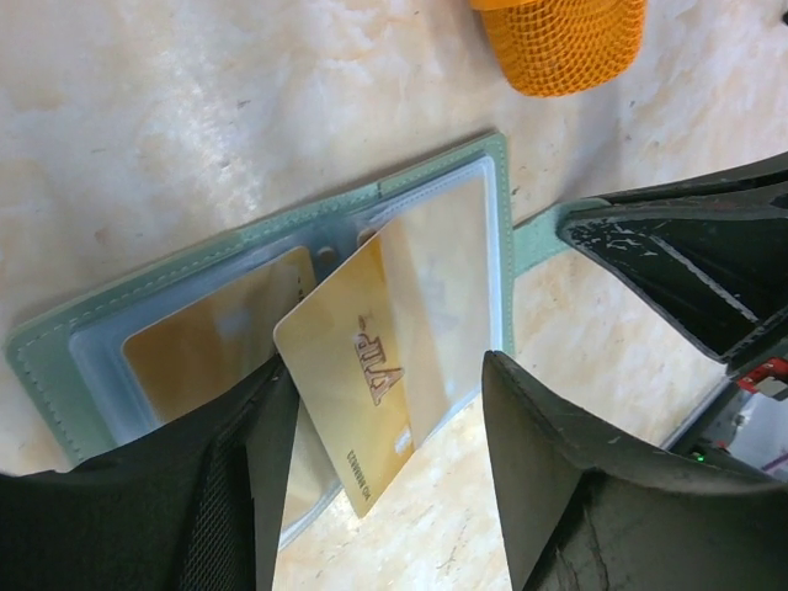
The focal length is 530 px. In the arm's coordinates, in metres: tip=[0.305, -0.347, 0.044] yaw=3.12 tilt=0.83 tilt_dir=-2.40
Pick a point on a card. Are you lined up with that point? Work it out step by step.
Card: at (350, 382)
Where the gripper would land, going straight down: (362, 350)
Gap right in the image ≈ -0.006 m
Gap up in the image ≈ -0.009 m
Image right, in the arm's axes = (cos(yaw), sin(yaw)) = (cos(3.12), sin(3.12)) = (-1.000, 0.022)
Image up, in the arm's axes = (-sin(yaw), cos(yaw)) = (-0.022, -1.000)
Move = gap right × image right + gap up × image up = -0.006 × (-1.000, 0.022) + (-0.009) × (-0.022, -1.000) = (0.006, 0.009) m
New position = tip + move = (0.305, -0.347) + (0.006, 0.009) = (0.311, -0.338) m
Distance to move = √(0.006² + 0.009²) = 0.011 m
Lined up (within 0.02 m)? 0.011 < 0.02, so yes
